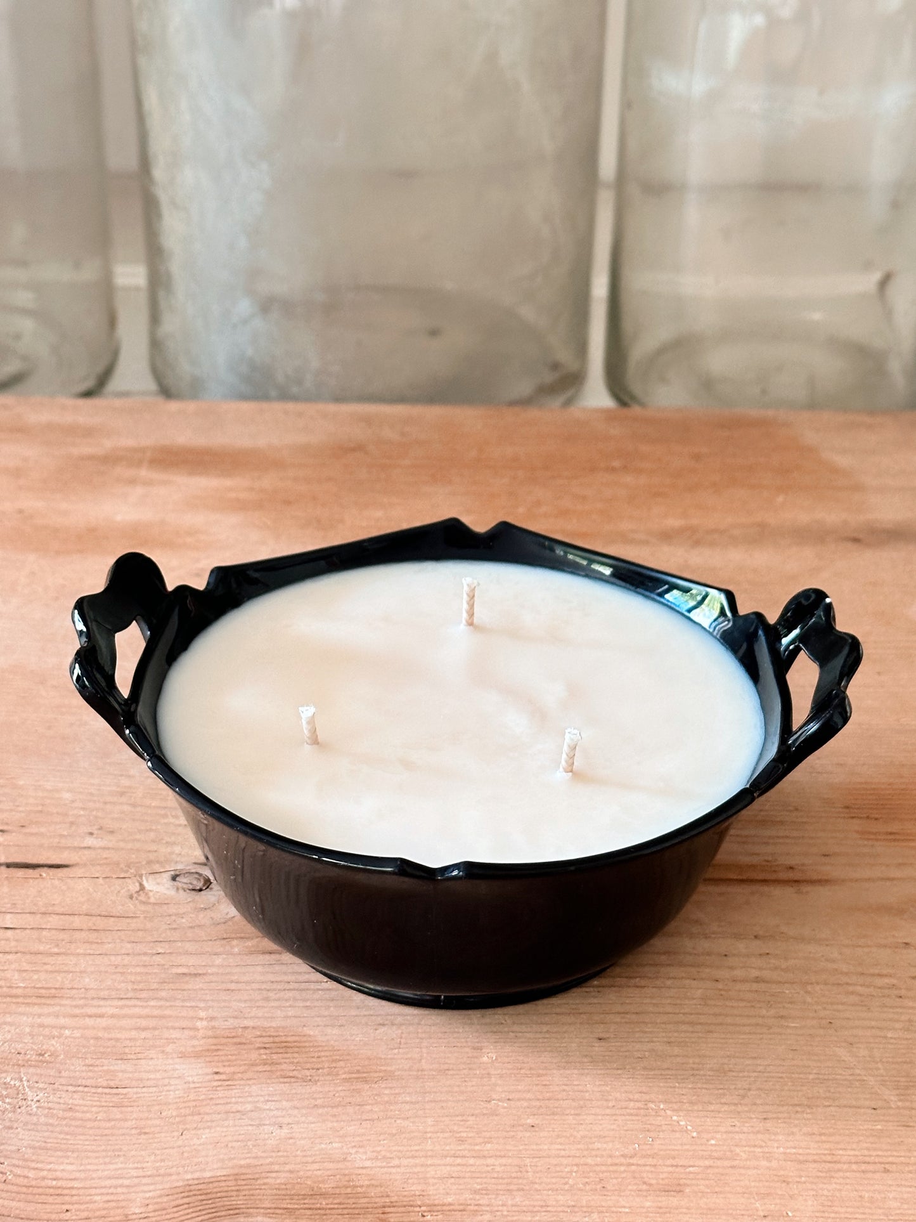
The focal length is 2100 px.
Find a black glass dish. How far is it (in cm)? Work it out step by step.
Pixel: (462, 898)
Endpoints: (83, 697), (828, 739)
Size in pixels = sqrt((828 - 83)**2 + (739 - 697)**2) = 746 px
Real size ~ 18.3 cm
Depth = focal length * real size / size in pixels = 2100 * 18.3 / 746 = 51.5 cm
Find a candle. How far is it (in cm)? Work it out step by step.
Pixel: (461, 713)
Endpoints: (158, 708), (759, 722)
Size in pixels = sqrt((759 - 158)**2 + (722 - 708)**2) = 601 px
Real size ~ 16.1 cm
Depth = focal length * real size / size in pixels = 2100 * 16.1 / 601 = 56.3 cm
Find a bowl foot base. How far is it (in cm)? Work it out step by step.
Pixel: (461, 999)
Endpoints: (314, 969), (605, 969)
Size in pixels = 605 - 314 = 291 px
Real size ~ 7.6 cm
Depth = focal length * real size / size in pixels = 2100 * 7.6 / 291 = 54.8 cm
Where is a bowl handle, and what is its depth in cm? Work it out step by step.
Pixel: (831, 677)
Endpoints: (780, 780), (823, 591)
Size in pixels = sqrt((823 - 780)**2 + (780 - 591)**2) = 194 px
Real size ~ 5.1 cm
Depth = focal length * real size / size in pixels = 2100 * 5.1 / 194 = 55.2 cm
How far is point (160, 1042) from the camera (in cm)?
53.7
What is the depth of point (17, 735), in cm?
65.0
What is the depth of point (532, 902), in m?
0.49
